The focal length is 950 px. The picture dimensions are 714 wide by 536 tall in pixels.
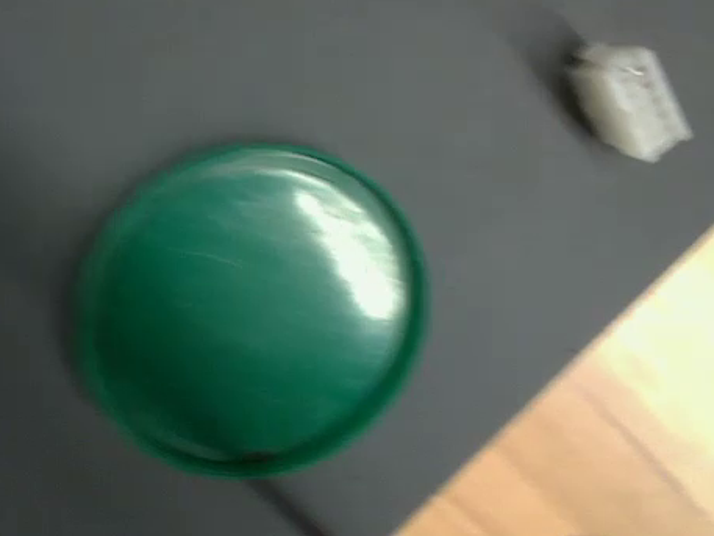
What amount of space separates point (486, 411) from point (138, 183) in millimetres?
114

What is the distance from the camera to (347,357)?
0.811 feet

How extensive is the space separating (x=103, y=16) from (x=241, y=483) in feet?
0.406

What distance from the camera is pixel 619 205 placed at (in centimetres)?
25.9

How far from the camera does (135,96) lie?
0.728 feet

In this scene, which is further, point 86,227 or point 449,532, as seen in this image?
point 449,532

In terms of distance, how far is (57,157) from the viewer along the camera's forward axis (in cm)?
22.1

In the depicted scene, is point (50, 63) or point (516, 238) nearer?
point (50, 63)

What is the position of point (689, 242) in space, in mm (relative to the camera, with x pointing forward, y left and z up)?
(268, -92, 7)

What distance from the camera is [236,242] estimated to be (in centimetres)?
23.3

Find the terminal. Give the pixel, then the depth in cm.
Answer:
[628,100], 22.6 cm

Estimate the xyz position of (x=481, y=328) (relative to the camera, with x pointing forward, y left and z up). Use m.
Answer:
(0.258, -0.034, -0.016)

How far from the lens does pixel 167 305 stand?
0.765 feet

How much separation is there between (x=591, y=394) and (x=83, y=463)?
0.459 feet

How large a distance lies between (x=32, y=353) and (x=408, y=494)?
109 mm

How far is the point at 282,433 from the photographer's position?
0.813 ft

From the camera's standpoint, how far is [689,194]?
0.264 metres

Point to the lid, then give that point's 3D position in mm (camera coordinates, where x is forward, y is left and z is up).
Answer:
[250, 305], at (238, 27, -9)
